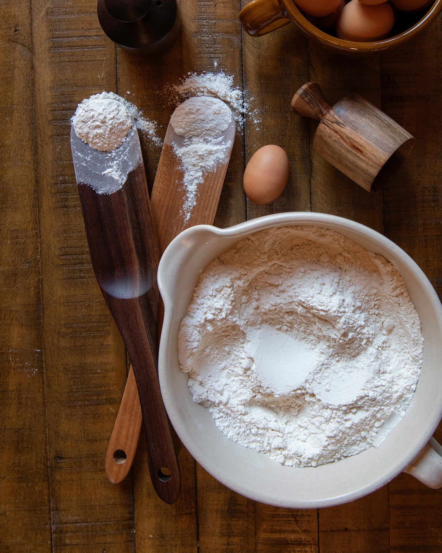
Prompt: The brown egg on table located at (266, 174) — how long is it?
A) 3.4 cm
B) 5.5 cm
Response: B)

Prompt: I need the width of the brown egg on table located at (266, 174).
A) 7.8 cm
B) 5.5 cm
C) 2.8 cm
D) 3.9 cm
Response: D)

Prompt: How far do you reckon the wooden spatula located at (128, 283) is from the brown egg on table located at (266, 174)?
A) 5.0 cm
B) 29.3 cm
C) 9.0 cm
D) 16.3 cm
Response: D)

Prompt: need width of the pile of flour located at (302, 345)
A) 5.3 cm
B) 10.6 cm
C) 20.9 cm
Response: C)

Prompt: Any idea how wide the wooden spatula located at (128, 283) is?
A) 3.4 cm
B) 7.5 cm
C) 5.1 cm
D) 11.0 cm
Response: C)

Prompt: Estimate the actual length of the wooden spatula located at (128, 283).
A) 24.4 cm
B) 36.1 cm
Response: B)

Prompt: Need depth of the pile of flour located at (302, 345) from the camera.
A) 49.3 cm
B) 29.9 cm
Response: A)

